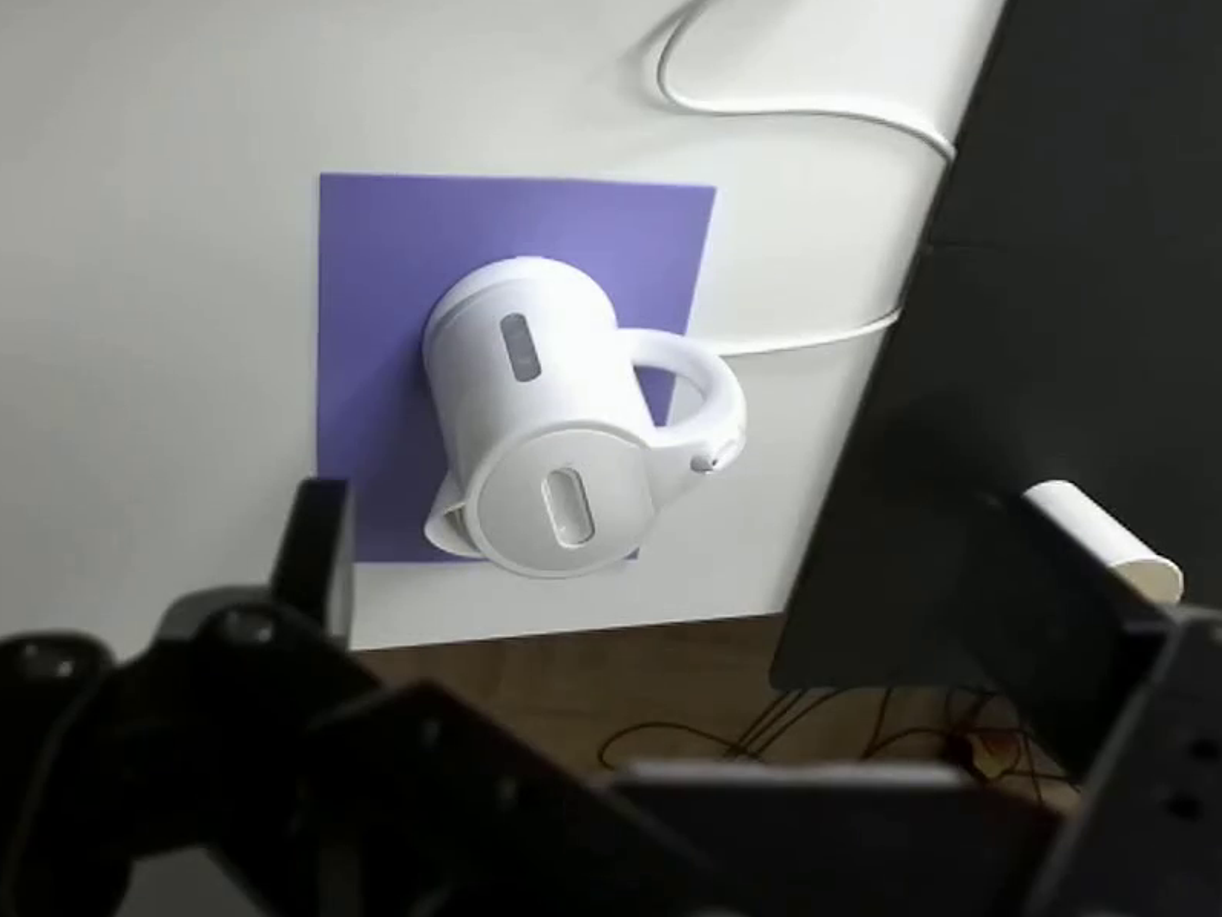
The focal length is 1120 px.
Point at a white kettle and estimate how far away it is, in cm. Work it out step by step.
Pixel: (569, 468)
Edge pixels: (441, 418), (744, 415)
Size in pixels = √((744 - 441)² + (418 - 415)²) = 303 px
Actual size ≈ 19.2 cm
Depth = focal length × actual size / size in pixels = 1120 × 19.2 / 303 = 71.0 cm
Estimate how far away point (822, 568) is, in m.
0.944
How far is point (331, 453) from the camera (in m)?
0.830
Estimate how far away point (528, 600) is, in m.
0.938
